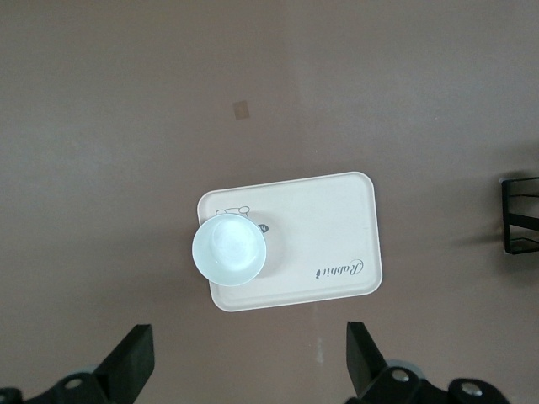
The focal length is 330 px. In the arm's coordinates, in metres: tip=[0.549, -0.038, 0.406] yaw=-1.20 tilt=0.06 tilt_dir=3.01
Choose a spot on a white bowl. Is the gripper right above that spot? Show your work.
White bowl: pixel (229, 243)
Where the gripper would land: (272, 209)
Error right in the image ≈ -0.075 m
Error up in the image ≈ -0.056 m
Image right, in the arm's axes = (cos(yaw), sin(yaw)) = (cos(-1.20), sin(-1.20)) = (0.362, -0.932)
Image up, in the arm's axes = (-sin(yaw), cos(yaw)) = (0.932, 0.362)
Move = error right × image right + error up × image up = -0.075 × (0.362, -0.932) + (-0.056) × (0.932, 0.362) = (-0.079, 0.050) m
Target = tip + move = (0.549, -0.038) + (-0.079, 0.050) = (0.470, 0.012) m
Distance to move = √((-0.079)² + 0.050²) = 0.093 m
Lined up (within 0.02 m)? 0.093 ≥ 0.02, so no
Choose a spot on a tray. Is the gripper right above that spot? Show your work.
Tray: pixel (318, 223)
Where the gripper would land: (272, 209)
Error right in the image ≈ 0.080 m
Error up in the image ≈ -0.027 m
Image right, in the arm's axes = (cos(yaw), sin(yaw)) = (cos(-1.20), sin(-1.20)) = (0.362, -0.932)
Image up, in the arm's axes = (-sin(yaw), cos(yaw)) = (0.932, 0.362)
Move = error right × image right + error up × image up = 0.080 × (0.362, -0.932) + (-0.027) × (0.932, 0.362) = (0.004, -0.084) m
Target = tip + move = (0.549, -0.038) + (0.004, -0.084) = (0.553, -0.122) m
Distance to move = √(0.004² + (-0.084)²) = 0.084 m
Lined up (within 0.02 m)? 0.084 ≥ 0.02, so no
